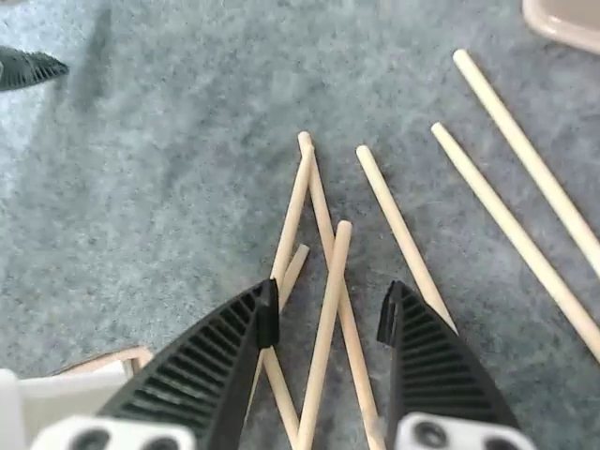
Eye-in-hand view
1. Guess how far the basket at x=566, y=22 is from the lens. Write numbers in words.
six inches
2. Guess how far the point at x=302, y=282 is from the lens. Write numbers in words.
seven inches
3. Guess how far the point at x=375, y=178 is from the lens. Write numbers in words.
seven inches
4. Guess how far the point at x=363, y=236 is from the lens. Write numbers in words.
seven inches
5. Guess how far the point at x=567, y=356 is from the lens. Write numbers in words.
five inches
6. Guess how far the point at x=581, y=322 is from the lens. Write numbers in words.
five inches
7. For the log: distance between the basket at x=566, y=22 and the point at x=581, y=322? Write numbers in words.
four inches
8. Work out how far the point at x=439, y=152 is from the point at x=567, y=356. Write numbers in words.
three inches
